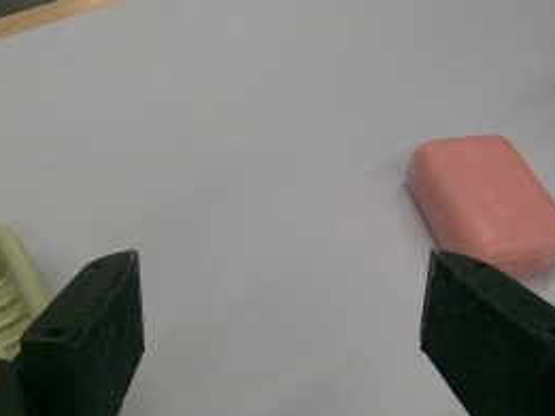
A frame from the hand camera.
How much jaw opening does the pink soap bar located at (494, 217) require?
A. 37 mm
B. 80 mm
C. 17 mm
B
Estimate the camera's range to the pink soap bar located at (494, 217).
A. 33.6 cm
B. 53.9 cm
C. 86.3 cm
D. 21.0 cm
D
